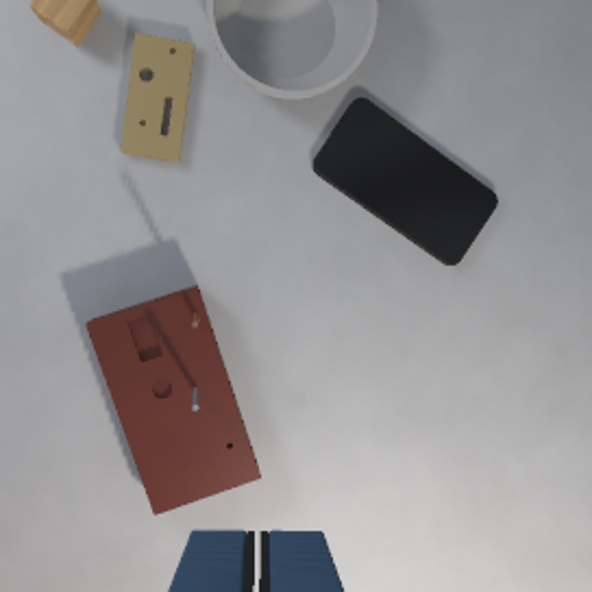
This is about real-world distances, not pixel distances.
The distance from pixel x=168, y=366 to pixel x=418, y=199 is 249 mm.
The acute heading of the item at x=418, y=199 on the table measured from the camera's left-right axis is 34°.
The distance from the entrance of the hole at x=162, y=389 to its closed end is 4 mm.
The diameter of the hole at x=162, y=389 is 15 mm.
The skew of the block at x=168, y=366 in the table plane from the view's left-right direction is 73°.
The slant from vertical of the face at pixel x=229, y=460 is 89°.
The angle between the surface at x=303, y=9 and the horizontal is 0°.
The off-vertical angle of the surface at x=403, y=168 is 90°.
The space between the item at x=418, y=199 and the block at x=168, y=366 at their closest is 134 mm.
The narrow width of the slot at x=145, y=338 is 18 mm.
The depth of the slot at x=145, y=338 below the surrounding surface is 7 mm.
